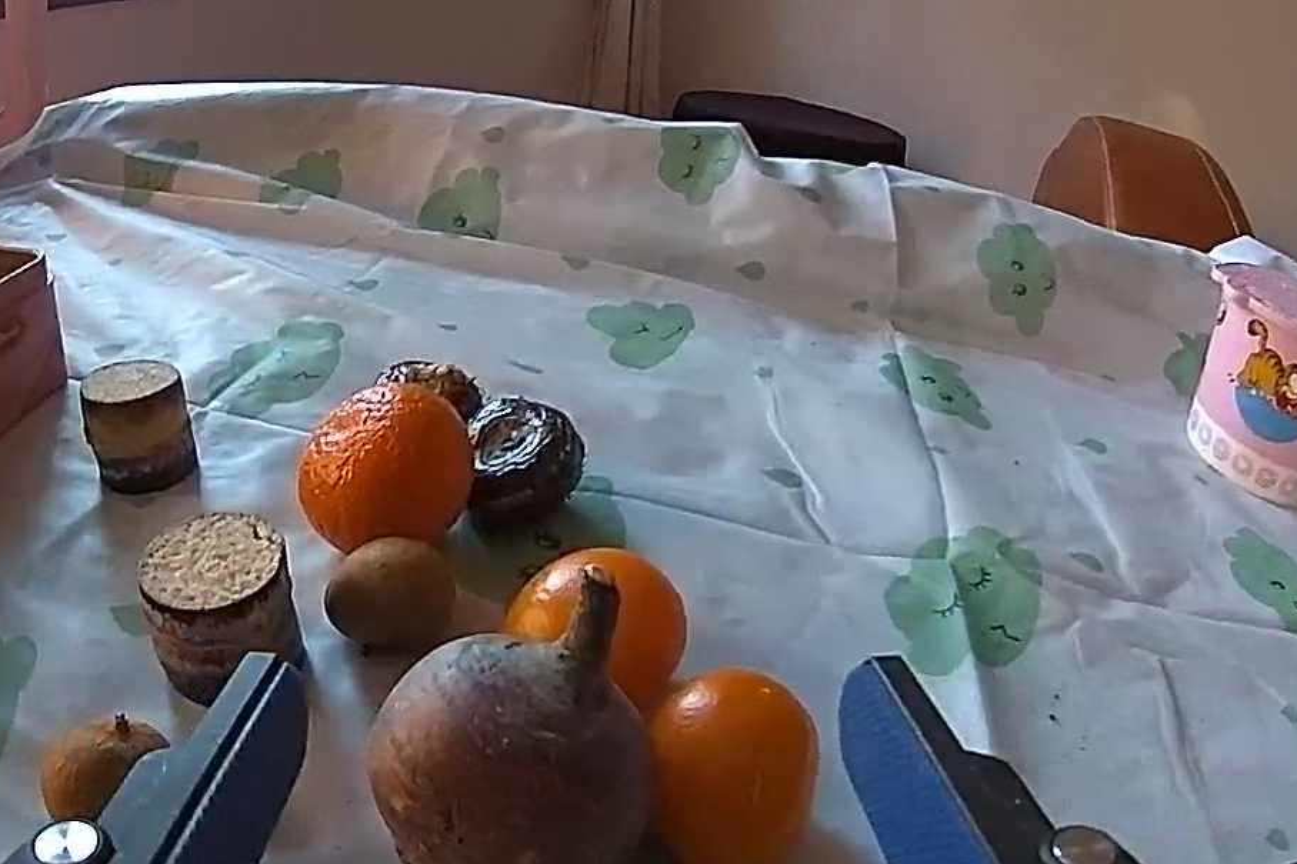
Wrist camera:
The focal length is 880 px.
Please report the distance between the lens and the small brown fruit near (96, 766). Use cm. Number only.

13.0

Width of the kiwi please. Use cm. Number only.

3.0

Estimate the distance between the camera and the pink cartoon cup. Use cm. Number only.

27.7

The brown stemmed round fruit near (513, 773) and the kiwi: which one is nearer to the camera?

brown stemmed round fruit

